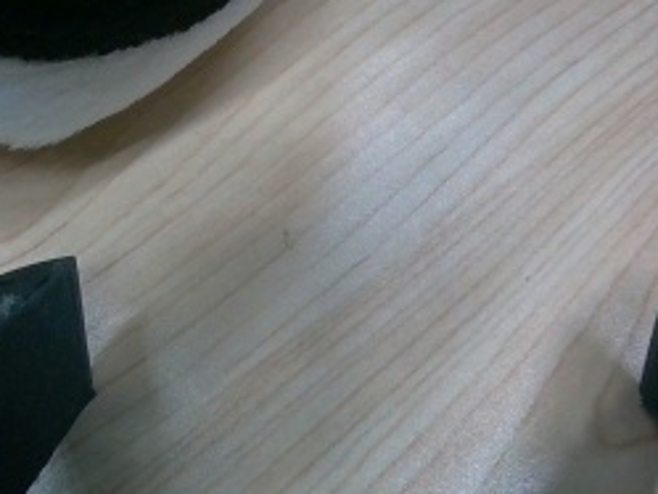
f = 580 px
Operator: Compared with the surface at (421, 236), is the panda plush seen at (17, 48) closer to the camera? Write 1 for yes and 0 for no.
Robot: 1
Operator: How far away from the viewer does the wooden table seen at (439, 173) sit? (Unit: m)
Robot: About 0.115m
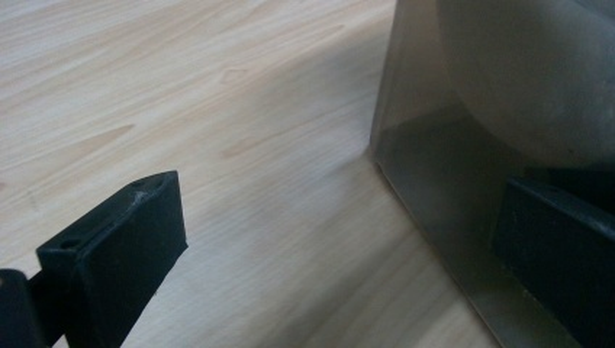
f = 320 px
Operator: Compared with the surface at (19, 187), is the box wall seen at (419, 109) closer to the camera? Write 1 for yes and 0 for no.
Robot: 1
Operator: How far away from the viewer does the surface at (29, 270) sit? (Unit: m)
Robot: About 0.147m
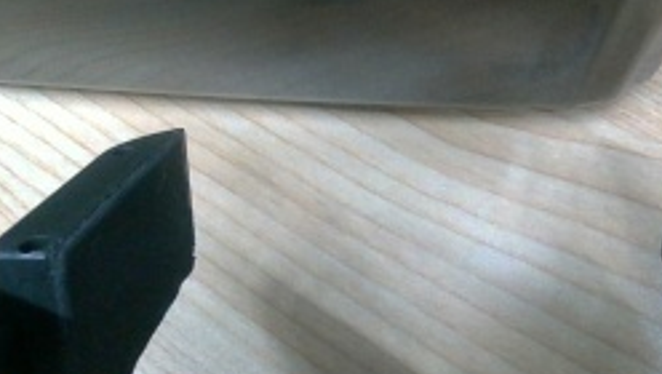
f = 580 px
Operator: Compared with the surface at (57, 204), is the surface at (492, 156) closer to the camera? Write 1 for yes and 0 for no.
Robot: 0
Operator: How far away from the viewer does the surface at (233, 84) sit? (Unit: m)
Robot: About 0.115m
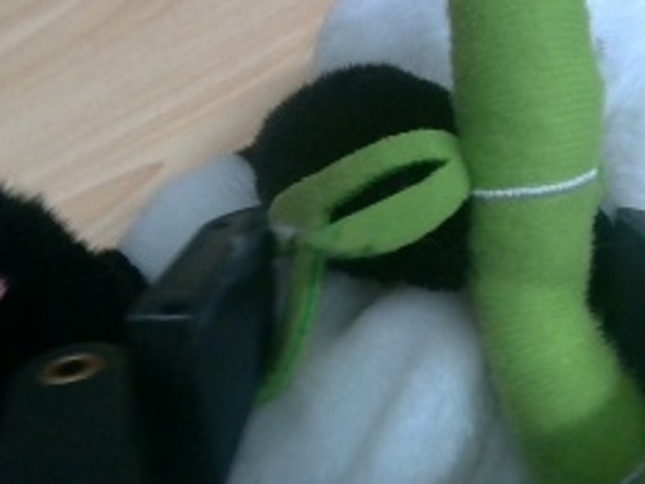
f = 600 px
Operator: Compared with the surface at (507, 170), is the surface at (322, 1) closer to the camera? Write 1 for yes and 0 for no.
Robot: 0
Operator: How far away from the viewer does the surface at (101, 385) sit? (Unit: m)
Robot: About 0.069m
